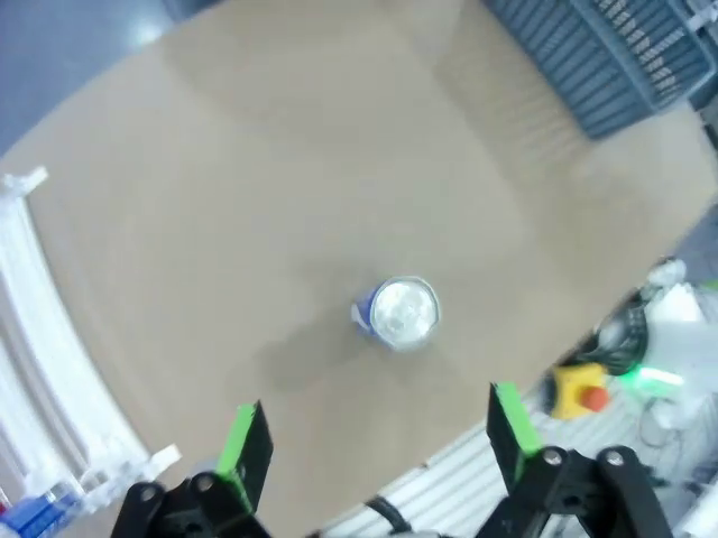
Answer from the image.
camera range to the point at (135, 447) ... 36.1 centimetres
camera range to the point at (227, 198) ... 39.2 centimetres
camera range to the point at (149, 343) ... 37.6 centimetres
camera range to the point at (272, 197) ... 39.8 centimetres
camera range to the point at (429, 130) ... 42.2 centimetres
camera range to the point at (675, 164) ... 47.6 centimetres
